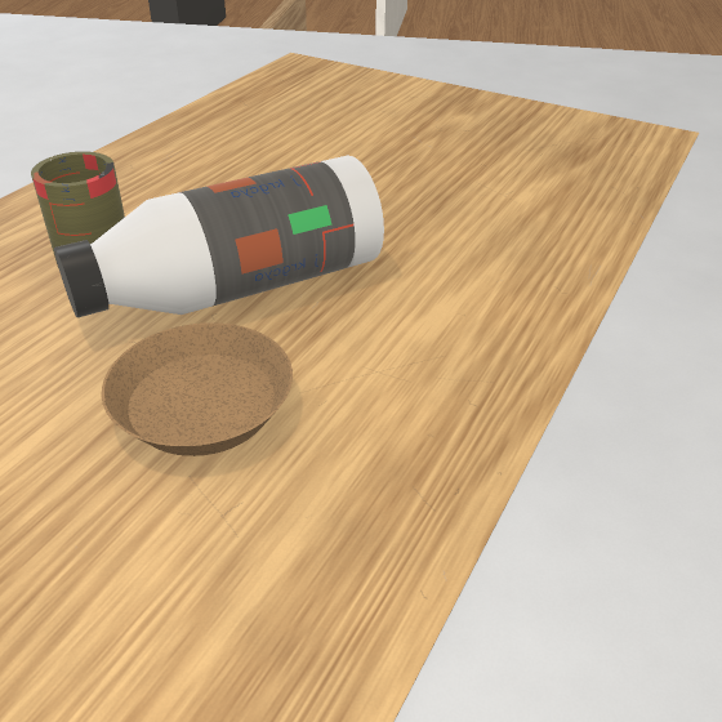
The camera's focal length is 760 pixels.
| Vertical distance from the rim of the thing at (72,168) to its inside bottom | 4 centimetres |
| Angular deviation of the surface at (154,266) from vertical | 23° |
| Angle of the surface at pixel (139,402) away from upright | 90° |
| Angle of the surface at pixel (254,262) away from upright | 6° |
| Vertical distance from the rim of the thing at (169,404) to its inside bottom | 1 centimetre |
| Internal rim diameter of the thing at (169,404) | 7 centimetres |
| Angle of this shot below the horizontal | 39° |
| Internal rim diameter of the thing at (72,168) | 3 centimetres |
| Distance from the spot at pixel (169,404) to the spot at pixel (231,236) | 7 centimetres |
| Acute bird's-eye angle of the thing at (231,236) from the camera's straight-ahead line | 61° |
